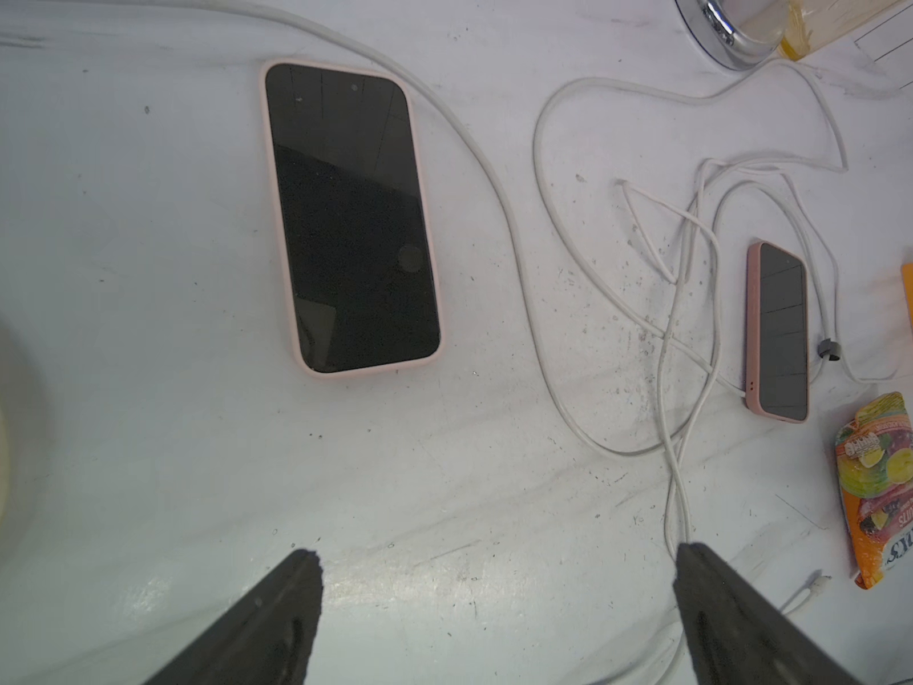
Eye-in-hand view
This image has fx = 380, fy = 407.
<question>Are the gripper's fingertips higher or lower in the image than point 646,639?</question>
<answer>higher</answer>
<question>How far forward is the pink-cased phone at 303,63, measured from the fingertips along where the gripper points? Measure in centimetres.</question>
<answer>16.9</answer>
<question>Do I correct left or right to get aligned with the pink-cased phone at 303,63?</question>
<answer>left</answer>
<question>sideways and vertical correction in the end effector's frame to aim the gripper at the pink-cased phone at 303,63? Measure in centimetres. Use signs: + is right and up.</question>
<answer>[-8.9, 11.8]</answer>
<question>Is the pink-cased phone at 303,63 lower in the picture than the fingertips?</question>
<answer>no</answer>
